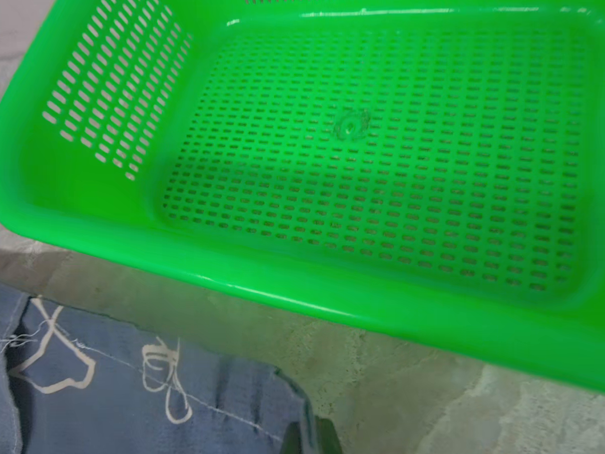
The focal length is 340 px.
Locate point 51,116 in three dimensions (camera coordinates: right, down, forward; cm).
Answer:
(-15.7, -6.5, 21.8)

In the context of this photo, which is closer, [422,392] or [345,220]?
[422,392]

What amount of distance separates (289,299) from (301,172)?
139 millimetres

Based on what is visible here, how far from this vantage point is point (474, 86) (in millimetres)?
227

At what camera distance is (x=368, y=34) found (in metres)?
0.27

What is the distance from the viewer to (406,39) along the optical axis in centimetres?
25.5

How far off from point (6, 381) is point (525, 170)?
369mm

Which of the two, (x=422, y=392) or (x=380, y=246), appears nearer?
(x=422, y=392)

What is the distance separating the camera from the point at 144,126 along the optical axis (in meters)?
0.27

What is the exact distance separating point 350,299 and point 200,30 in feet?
0.95

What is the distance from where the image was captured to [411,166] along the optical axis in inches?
8.67

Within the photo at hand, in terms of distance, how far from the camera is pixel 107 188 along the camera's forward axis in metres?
0.25

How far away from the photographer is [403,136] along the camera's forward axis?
0.23 m

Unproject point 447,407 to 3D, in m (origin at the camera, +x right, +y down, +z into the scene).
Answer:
(0.078, 0.090, 0.175)

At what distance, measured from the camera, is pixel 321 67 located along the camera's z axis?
0.886 ft

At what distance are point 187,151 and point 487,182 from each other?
22.3cm

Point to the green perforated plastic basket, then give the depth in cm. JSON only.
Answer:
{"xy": [360, 297], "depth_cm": 11.2}
